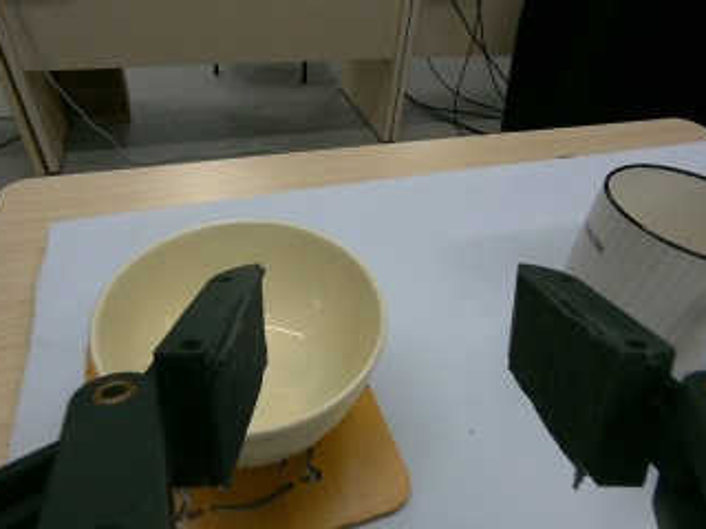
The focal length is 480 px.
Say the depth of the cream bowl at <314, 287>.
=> 25.1 cm.
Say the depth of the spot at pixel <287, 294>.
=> 25.8 cm.
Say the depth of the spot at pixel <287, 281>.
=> 25.6 cm.
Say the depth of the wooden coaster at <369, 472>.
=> 21.9 cm.
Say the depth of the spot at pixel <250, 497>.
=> 20.7 cm.
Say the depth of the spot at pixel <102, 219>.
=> 34.5 cm.
